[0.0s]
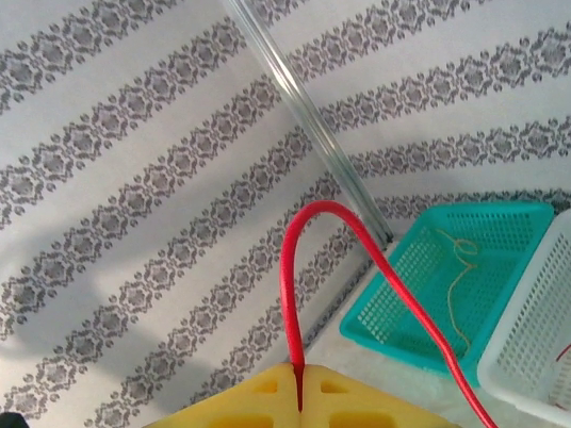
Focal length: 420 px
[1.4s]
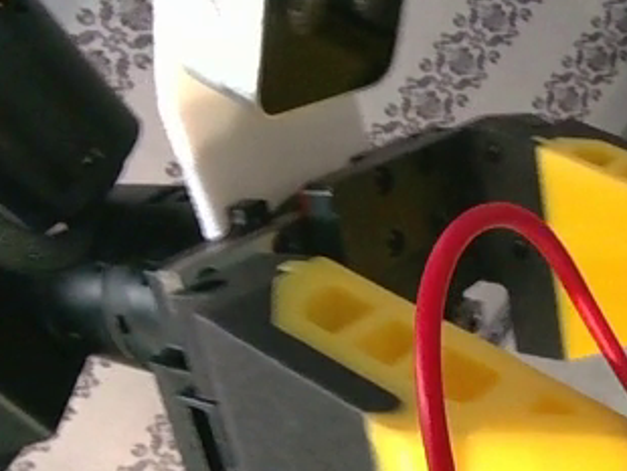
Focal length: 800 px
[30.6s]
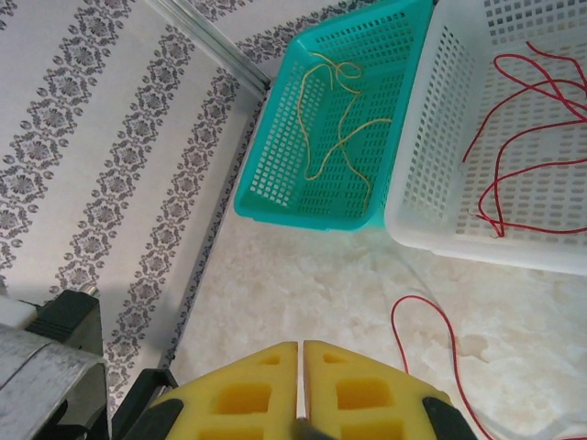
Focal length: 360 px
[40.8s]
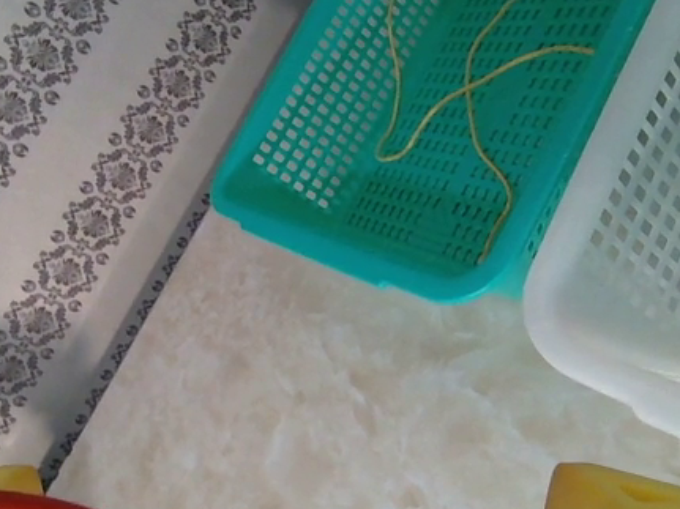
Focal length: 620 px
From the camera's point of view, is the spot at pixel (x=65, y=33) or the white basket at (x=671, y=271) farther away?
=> The spot at pixel (x=65, y=33).
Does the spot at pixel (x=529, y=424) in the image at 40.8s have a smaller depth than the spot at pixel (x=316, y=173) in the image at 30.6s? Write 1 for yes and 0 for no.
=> 1
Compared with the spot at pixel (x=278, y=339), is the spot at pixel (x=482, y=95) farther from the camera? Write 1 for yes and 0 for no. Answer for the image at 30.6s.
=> 0
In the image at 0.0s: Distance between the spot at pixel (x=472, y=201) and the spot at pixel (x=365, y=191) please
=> Approximately 0.278 metres.
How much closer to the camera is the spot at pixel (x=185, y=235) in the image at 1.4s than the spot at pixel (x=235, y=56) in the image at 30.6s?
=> 0.589 metres.
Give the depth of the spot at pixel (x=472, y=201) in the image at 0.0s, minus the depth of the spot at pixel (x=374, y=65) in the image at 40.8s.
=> 0.328 metres.
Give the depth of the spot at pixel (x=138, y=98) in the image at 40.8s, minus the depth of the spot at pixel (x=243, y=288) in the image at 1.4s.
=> 0.511 metres.
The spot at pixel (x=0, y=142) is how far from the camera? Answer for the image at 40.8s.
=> Approximately 0.572 metres.
